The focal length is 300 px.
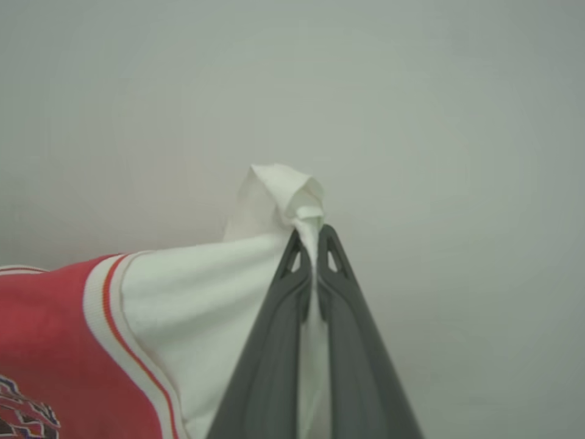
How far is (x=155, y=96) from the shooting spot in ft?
0.905

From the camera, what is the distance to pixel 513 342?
306mm

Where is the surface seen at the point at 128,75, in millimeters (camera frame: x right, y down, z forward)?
(-148, -130, 273)

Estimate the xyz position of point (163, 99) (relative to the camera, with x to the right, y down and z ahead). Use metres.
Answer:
(-0.118, -0.110, 0.275)

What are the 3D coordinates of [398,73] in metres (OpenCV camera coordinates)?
(0.087, -0.121, 0.238)

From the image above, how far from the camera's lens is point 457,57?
0.227 m

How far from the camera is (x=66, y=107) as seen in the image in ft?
0.961

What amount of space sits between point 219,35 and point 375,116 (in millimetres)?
148

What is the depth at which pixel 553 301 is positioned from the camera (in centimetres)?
28.3

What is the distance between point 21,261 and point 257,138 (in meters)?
0.338

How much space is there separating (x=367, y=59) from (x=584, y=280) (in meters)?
0.301

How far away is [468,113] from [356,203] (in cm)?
12.2

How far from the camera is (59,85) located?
0.937 ft

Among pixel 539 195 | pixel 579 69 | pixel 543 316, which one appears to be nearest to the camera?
pixel 579 69

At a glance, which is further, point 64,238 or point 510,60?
point 64,238

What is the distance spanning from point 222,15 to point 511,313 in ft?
1.298

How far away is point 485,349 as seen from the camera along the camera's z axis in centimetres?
31.4

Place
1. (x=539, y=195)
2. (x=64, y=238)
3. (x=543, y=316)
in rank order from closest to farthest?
1. (x=539, y=195)
2. (x=543, y=316)
3. (x=64, y=238)

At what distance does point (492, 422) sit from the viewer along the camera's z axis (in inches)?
13.70

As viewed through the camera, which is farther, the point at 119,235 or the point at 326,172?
the point at 119,235

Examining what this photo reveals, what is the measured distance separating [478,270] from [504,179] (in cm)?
9.3

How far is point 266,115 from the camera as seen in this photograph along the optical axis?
0.875ft
